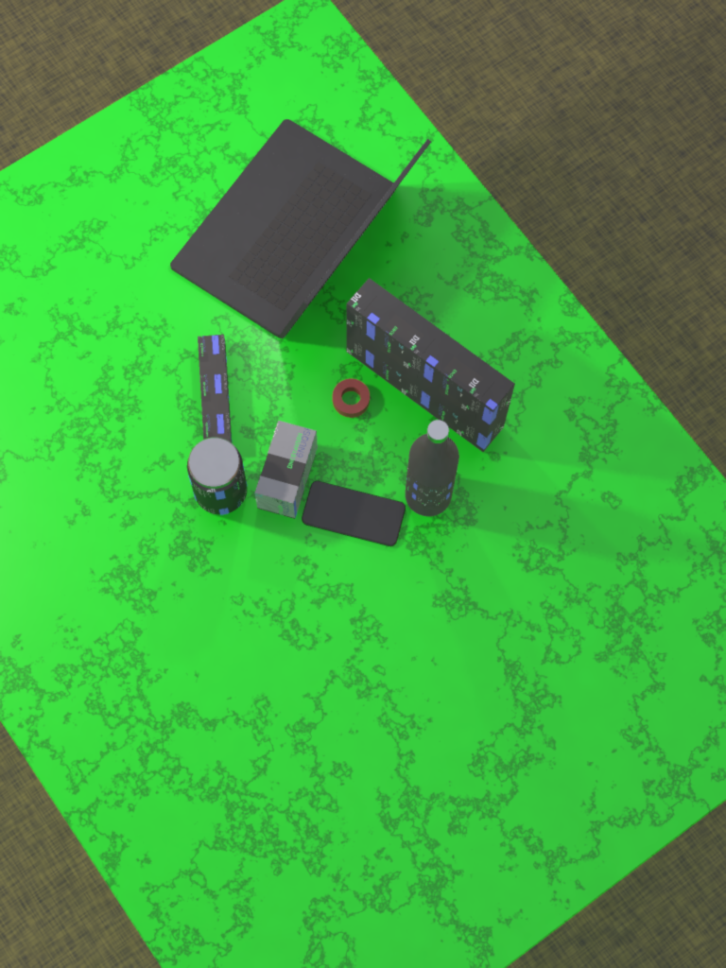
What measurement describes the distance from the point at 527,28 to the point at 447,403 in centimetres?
159.4

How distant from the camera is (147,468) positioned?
8.806 feet

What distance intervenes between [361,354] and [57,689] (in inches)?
28.56

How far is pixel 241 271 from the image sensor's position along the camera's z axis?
278.3 cm

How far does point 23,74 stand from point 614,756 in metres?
2.218

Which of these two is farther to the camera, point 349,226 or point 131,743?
point 349,226

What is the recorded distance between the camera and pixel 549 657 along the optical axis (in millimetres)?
2592

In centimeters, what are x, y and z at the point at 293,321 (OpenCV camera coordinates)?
(-11.1, -25.9, 264.6)

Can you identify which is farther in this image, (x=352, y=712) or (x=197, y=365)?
(x=197, y=365)

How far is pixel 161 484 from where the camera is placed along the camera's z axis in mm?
2676

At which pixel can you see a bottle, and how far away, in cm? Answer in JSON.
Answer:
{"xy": [431, 471], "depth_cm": 247.2}

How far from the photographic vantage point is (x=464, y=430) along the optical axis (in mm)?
2672

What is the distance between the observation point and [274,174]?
2.841 metres

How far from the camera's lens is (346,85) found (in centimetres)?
291.1

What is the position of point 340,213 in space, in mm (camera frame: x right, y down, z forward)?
(-38, -461, 2818)

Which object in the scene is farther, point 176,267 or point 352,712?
point 176,267

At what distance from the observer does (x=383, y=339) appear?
258.7cm

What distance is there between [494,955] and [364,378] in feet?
3.079
